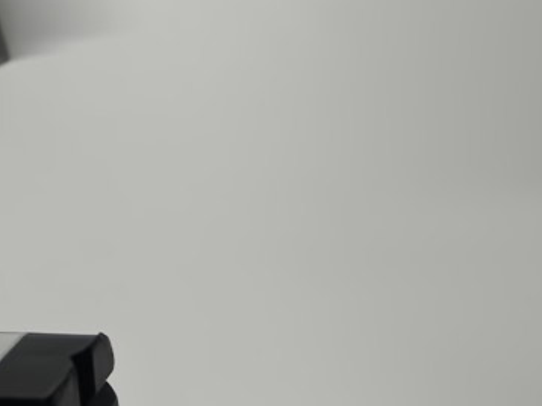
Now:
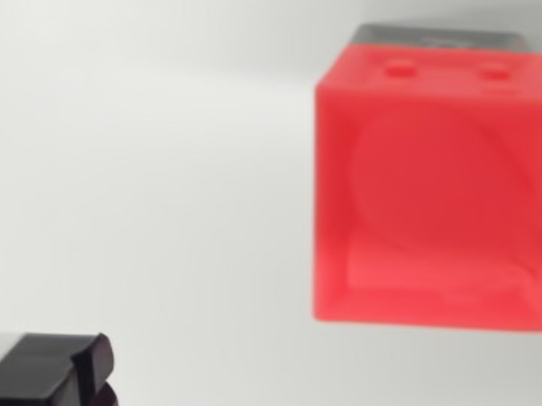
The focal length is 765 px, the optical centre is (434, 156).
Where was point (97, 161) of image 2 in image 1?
out of view
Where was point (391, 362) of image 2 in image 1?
out of view
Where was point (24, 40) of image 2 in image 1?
out of view
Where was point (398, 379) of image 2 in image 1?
out of view
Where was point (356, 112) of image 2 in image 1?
out of view
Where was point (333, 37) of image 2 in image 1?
out of view
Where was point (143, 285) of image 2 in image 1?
out of view
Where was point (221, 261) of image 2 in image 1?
out of view
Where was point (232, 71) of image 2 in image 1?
out of view
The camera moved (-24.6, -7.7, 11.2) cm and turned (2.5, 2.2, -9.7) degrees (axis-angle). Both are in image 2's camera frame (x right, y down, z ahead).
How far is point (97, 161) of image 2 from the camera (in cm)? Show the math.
In image 1: out of view, so can't triangulate
Depth by eye ≈ 27.2 cm
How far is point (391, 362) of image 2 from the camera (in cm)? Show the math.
In image 1: out of view, so can't triangulate
Depth by eye ≈ 29.3 cm
